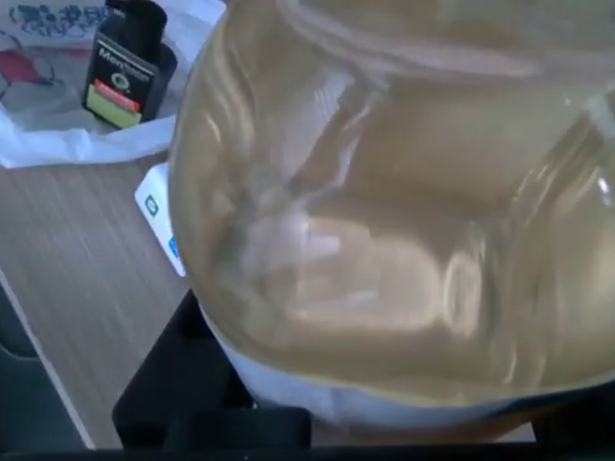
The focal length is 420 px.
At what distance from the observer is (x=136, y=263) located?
396mm

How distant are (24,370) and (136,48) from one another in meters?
0.77

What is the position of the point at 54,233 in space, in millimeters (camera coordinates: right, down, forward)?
(-215, 3, 370)

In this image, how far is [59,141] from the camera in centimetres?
34.1

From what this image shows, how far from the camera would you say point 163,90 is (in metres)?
0.41

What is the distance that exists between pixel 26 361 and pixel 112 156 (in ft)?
2.35

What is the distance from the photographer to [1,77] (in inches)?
16.14

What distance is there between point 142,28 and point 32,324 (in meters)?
0.26

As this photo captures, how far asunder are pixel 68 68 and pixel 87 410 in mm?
333

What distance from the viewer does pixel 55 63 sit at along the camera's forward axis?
436mm

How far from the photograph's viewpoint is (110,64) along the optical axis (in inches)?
15.31

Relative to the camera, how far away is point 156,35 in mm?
368

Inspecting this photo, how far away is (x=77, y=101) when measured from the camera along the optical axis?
0.44 meters

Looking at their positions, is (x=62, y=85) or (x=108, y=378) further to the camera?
(x=62, y=85)

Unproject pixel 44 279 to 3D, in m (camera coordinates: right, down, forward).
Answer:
(-0.212, 0.040, 0.351)

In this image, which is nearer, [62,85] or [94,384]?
[94,384]

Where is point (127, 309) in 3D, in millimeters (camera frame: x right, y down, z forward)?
(-156, 69, 375)

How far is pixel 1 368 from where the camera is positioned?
84.6cm

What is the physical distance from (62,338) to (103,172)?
162 mm

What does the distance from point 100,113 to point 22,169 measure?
95mm
